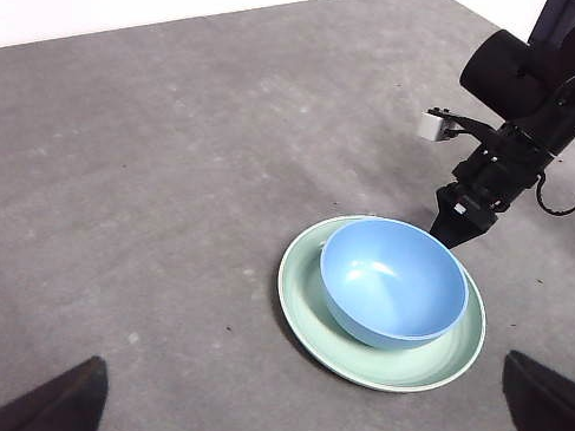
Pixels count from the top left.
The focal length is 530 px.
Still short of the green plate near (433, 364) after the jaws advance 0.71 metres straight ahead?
No

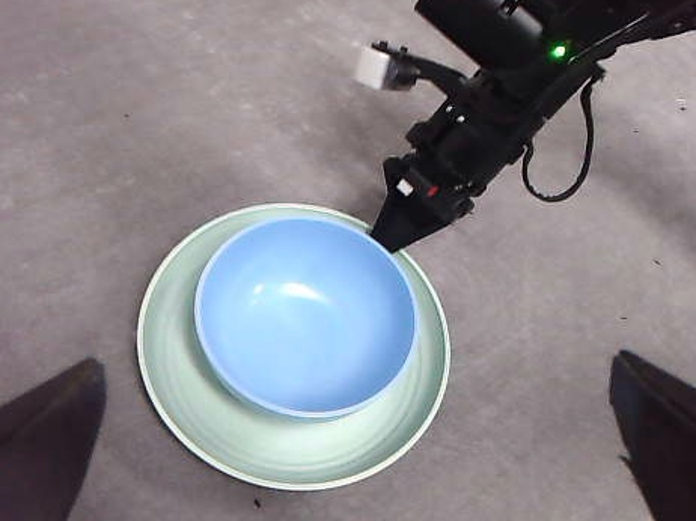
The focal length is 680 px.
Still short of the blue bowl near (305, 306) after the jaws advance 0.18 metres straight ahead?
Yes

